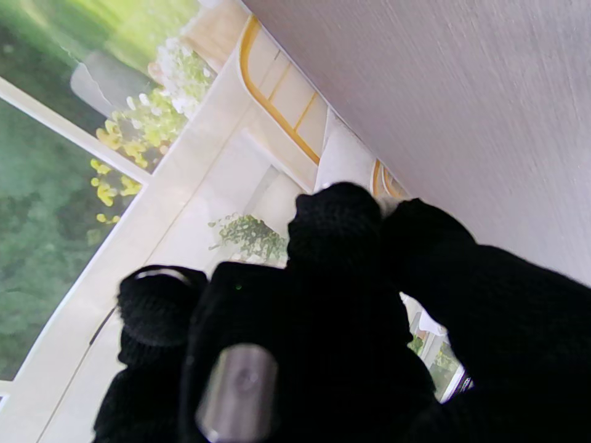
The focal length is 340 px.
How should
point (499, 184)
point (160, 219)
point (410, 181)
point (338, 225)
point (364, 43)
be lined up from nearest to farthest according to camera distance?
point (338, 225) → point (364, 43) → point (160, 219) → point (499, 184) → point (410, 181)

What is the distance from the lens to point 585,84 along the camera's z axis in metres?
0.229

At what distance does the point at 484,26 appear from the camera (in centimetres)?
22.9

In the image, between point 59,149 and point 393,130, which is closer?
point 59,149

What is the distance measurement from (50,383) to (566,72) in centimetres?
48.9

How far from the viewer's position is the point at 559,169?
31.5 cm

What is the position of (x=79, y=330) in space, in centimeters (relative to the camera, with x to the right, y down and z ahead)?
(-20.9, 10.6, 31.4)

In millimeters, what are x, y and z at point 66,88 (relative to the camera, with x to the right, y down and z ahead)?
(-186, -108, 262)

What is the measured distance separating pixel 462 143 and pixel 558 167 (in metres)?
0.084

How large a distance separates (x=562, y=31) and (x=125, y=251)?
380 mm

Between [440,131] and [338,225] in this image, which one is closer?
[338,225]

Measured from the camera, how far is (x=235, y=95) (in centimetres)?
37.0

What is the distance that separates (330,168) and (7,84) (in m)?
0.369

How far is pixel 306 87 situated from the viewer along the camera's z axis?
0.420m

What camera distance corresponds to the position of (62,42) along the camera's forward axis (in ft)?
0.839

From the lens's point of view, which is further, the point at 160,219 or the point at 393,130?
the point at 393,130

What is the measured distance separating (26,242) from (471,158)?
1.418ft

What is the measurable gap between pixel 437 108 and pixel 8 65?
36.0 cm

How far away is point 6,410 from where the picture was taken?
0.283m

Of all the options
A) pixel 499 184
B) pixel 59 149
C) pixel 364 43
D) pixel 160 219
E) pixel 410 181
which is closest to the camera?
pixel 59 149

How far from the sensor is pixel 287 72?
0.412 m

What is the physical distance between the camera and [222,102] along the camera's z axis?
0.359 metres

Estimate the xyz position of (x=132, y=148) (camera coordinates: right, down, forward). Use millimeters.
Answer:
(-153, -68, 306)
